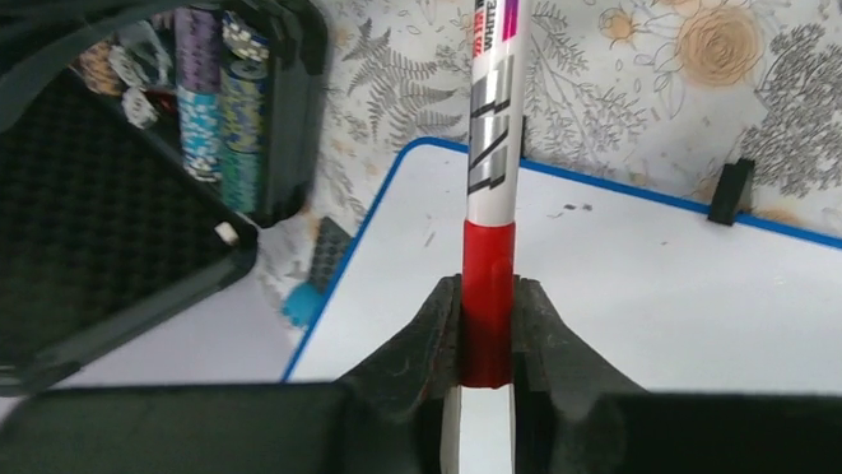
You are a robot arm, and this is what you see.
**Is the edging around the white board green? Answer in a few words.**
No, it's blue.

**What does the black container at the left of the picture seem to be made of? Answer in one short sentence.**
It seems to be made of plastic.

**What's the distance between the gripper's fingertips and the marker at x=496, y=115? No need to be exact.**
6 centimeters.

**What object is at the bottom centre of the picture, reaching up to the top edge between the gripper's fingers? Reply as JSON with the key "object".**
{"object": "marker"}

